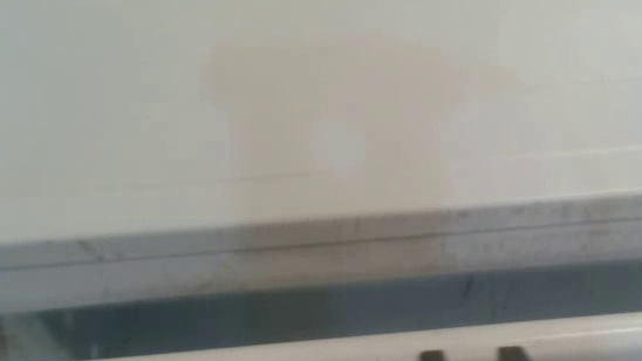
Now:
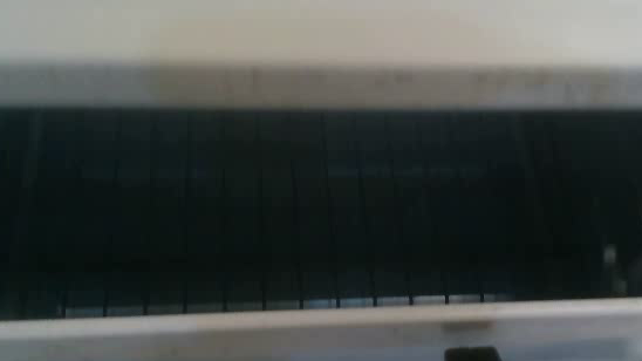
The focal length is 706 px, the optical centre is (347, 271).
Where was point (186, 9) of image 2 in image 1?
[312, 208]
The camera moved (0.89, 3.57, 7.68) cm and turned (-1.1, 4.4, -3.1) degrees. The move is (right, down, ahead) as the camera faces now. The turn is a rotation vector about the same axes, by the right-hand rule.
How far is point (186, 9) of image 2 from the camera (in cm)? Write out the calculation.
Same point in image 1: (312, 208)
Lens distortion: small
Without the rotation = (312, 208) rotated by (1.1, -4.4, 3.1) degrees = (261, 191)
Parallax in y = 191 − 9 = 182 px
Pixels from centre = 191 − 271 = -80 px
Depth = (focal length × move down − pixels from centre × move ahead) ÷ parallax = (706 × 3.57 − (-80) × 7.68) ÷ 182 = (2520.42 − (-614.4)) ÷ 182 = 3134.82 ÷ 182 = 17.2 cm
